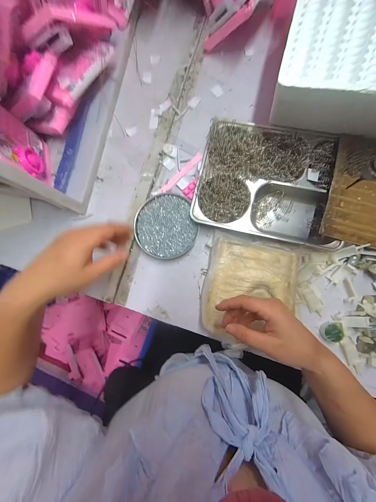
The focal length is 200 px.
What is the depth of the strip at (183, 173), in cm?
44.3
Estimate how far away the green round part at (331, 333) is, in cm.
36.6
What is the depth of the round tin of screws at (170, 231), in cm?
42.4
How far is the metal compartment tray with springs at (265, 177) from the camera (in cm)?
38.7
